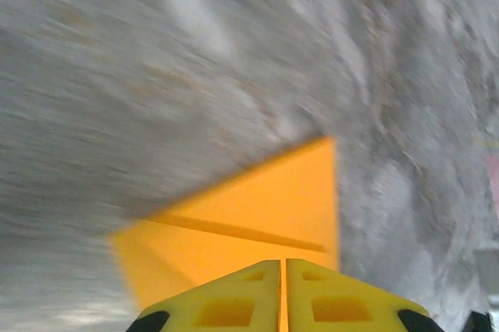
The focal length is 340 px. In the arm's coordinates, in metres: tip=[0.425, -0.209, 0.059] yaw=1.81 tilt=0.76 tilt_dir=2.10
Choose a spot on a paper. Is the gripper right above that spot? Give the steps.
Paper: at (248, 211)
Where the gripper would land: (208, 227)
Gap right in the image: about 0.019 m
Gap up in the image: about 0.001 m
Image right, in the arm's axes = (cos(yaw), sin(yaw)) = (cos(1.81), sin(1.81)) = (-0.237, 0.972)
Image up, in the arm's axes = (-sin(yaw), cos(yaw)) = (-0.972, -0.237)
Move = gap right * image right + gap up * image up = 0.019 * (-0.237, 0.972) + 0.001 * (-0.972, -0.237) = (-0.005, 0.018) m
Goal = tip + move = (0.425, -0.209) + (-0.005, 0.018) = (0.420, -0.191) m
Length of the move = sqrt((-0.005)^2 + 0.018^2) = 0.019 m
Lined up (within 0.02 m)? 0.019 < 0.02, so yes
